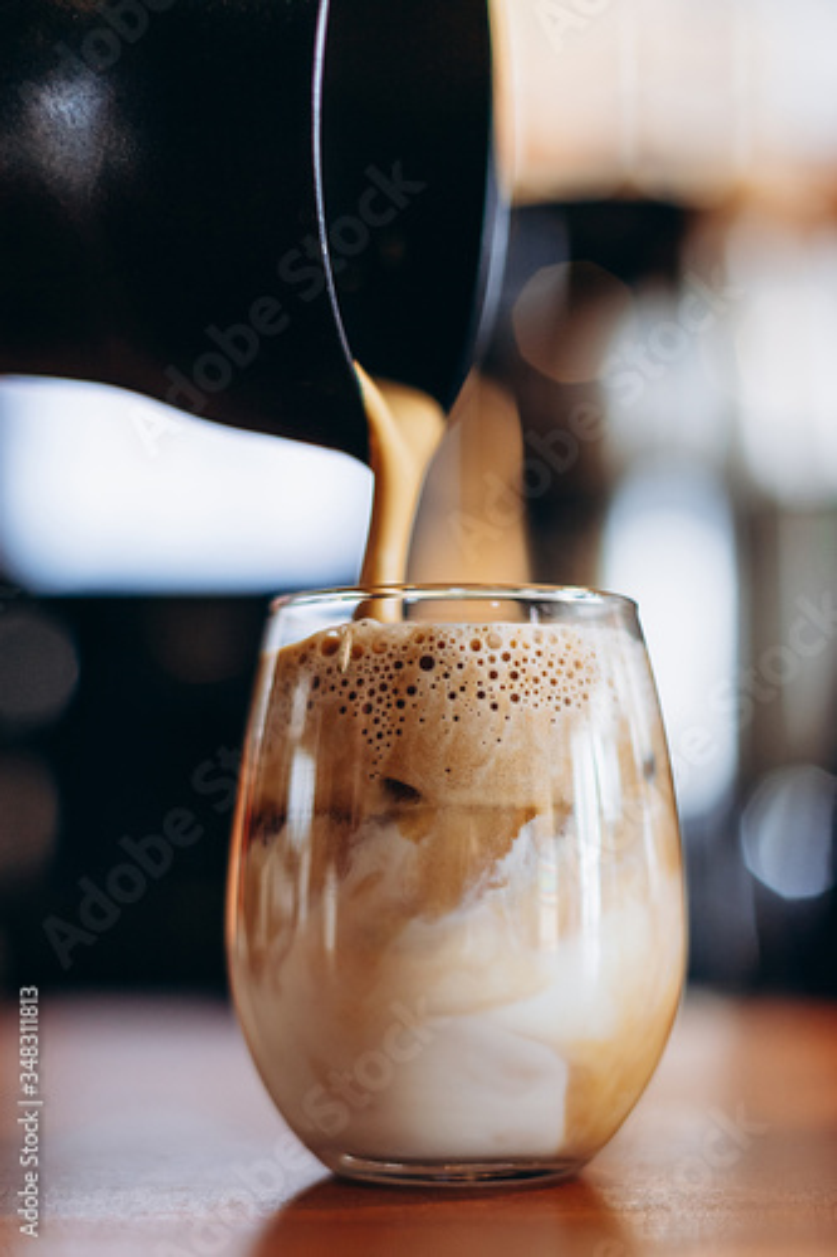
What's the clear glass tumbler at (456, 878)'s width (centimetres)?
8.8 centimetres
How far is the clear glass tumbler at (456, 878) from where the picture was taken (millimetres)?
420 millimetres
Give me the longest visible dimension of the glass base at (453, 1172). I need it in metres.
0.048 metres
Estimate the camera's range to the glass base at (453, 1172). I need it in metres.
0.420 metres
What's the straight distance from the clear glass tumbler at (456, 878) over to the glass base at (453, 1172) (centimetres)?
5.6 centimetres
